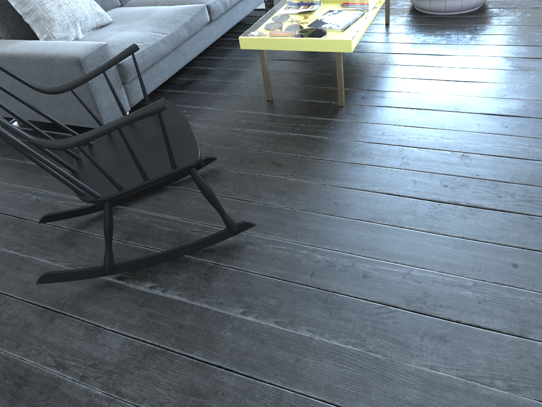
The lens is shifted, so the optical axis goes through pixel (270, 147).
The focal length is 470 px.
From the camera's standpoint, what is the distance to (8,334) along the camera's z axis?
153 cm

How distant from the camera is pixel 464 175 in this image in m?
1.89

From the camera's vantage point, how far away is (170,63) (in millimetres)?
2897

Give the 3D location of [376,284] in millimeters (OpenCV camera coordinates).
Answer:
(338, 440, 1498)

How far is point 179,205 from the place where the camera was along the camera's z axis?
1967 mm

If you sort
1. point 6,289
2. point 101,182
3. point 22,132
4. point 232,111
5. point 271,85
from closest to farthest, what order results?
point 22,132 → point 101,182 → point 6,289 → point 232,111 → point 271,85

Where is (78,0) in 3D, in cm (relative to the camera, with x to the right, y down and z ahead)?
(-114, -87, 276)

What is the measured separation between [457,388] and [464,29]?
8.39 ft

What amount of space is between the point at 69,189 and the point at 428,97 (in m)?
1.85

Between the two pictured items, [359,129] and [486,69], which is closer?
[359,129]

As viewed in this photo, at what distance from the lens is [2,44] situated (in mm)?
2567

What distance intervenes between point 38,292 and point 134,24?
183 cm

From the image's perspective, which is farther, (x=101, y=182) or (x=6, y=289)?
(x=6, y=289)

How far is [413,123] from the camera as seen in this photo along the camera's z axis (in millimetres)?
2258

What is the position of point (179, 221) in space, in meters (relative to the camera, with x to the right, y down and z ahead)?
(-0.37, 0.30, 1.88)

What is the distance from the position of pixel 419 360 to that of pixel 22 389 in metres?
1.14

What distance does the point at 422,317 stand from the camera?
1.38 metres

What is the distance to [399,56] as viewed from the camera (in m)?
2.93

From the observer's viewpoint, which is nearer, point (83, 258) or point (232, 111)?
point (83, 258)

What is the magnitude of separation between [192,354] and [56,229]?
3.01ft

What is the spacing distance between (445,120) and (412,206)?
2.16 feet

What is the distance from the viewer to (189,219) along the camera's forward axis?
1.88 metres

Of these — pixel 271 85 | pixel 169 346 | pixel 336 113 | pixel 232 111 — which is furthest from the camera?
pixel 271 85
